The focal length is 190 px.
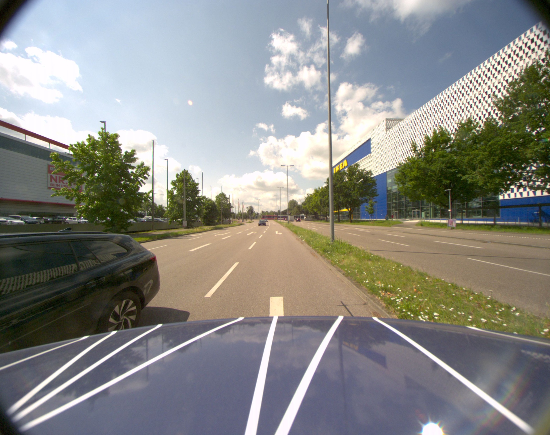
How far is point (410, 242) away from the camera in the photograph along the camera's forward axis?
12.7 m

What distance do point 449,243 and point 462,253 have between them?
433cm

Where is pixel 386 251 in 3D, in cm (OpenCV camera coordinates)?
(516, 150, 905)

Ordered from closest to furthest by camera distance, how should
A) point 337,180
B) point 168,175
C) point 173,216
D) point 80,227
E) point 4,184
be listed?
1. point 80,227
2. point 173,216
3. point 168,175
4. point 337,180
5. point 4,184

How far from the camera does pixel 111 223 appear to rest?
18.9m

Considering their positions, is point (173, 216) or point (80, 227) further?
point (173, 216)

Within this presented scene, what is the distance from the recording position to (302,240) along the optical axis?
40.1 ft

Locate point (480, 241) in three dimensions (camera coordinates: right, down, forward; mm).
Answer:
(14118, 1508, 13368)

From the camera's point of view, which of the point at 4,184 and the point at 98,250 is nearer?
the point at 98,250

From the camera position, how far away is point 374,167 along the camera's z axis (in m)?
67.7

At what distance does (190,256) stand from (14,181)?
85.3m

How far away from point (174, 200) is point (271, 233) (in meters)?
20.7

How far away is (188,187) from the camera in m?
34.4

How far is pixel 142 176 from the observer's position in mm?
20176

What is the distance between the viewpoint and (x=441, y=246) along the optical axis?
11217 mm

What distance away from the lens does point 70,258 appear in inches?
84.0

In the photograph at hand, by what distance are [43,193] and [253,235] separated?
8507 centimetres

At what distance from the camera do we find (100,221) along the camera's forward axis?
57.5 ft

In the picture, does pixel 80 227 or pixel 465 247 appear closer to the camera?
pixel 465 247

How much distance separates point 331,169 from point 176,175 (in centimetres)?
3225

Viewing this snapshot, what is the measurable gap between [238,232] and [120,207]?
1209 centimetres

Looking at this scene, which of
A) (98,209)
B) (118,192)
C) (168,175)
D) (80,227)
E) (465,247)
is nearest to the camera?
(465,247)

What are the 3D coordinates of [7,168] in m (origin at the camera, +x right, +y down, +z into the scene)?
(-74.71, -14.12, 53.74)
